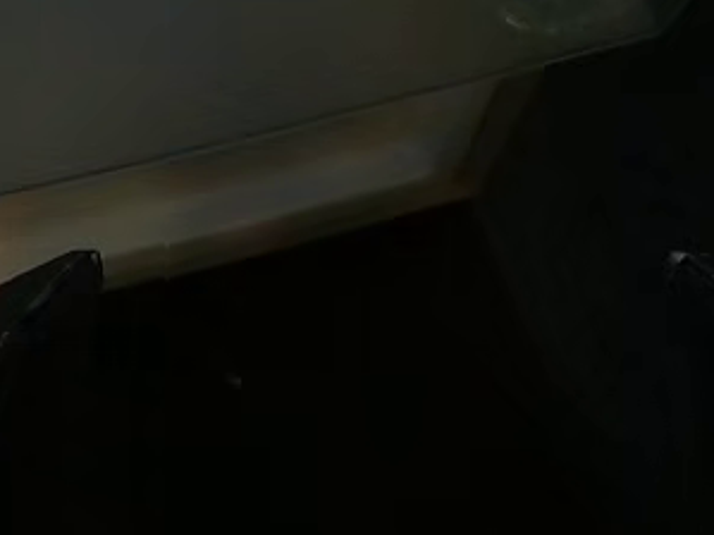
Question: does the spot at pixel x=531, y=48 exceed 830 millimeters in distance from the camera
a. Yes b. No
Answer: b

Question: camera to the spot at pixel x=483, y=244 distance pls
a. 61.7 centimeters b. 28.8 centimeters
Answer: a

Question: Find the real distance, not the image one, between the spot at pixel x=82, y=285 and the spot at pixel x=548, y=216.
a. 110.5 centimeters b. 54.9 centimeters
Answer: b

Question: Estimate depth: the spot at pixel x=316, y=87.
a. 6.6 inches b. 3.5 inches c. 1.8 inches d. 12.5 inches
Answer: d

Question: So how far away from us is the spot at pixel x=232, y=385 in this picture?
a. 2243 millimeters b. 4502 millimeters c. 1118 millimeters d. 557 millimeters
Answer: d

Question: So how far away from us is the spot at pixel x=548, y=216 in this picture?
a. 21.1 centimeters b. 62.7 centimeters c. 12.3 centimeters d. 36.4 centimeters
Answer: b

